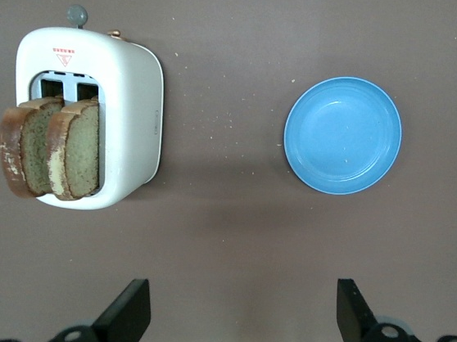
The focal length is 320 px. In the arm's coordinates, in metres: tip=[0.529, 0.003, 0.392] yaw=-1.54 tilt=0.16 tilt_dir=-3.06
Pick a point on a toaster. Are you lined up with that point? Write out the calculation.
Toaster: at (79, 64)
Going straight down, the gripper lands at: (256, 144)
Error right in the picture ≈ -0.200 m
Error up in the picture ≈ 0.128 m
Picture right, in the arm's axes = (cos(yaw), sin(yaw)) = (cos(-1.54), sin(-1.54)) = (0.031, -1.000)
Picture up, in the arm's axes = (-sin(yaw), cos(yaw)) = (1.000, 0.031)
Move = error right × picture right + error up × picture up = -0.200 × (0.031, -1.000) + 0.128 × (1.000, 0.031) = (0.122, 0.204) m
New position = tip + move = (0.529, 0.003) + (0.122, 0.204) = (0.651, 0.207) m
Length of the move = √(0.122² + 0.204²) = 0.238 m
Lined up (within 0.02 m)? 0.238 ≥ 0.02, so no
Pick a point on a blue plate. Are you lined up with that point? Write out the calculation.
Blue plate: at (342, 132)
Going straight down, the gripper lands at: (256, 144)
Error right in the picture ≈ 0.149 m
Error up in the picture ≈ 0.017 m
Picture right, in the arm's axes = (cos(yaw), sin(yaw)) = (cos(-1.54), sin(-1.54)) = (0.031, -1.000)
Picture up, in the arm's axes = (-sin(yaw), cos(yaw)) = (1.000, 0.031)
Move = error right × picture right + error up × picture up = 0.149 × (0.031, -1.000) + 0.017 × (1.000, 0.031) = (0.022, -0.148) m
New position = tip + move = (0.529, 0.003) + (0.022, -0.148) = (0.551, -0.145) m
Length of the move = √(0.022² + (-0.148)²) = 0.150 m
Lined up (within 0.02 m)? 0.150 ≥ 0.02, so no
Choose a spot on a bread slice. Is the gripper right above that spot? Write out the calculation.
Bread slice: at (24, 123)
Going straight down, the gripper lands at: (256, 144)
Error right in the picture ≈ -0.228 m
Error up in the picture ≈ 0.068 m
Picture right, in the arm's axes = (cos(yaw), sin(yaw)) = (cos(-1.54), sin(-1.54)) = (0.031, -1.000)
Picture up, in the arm's axes = (-sin(yaw), cos(yaw)) = (1.000, 0.031)
Move = error right × picture right + error up × picture up = -0.228 × (0.031, -1.000) + 0.068 × (1.000, 0.031) = (0.061, 0.230) m
New position = tip + move = (0.529, 0.003) + (0.061, 0.230) = (0.590, 0.233) m
Length of the move = √(0.061² + 0.230²) = 0.238 m
Lined up (within 0.02 m)? 0.238 ≥ 0.02, so no
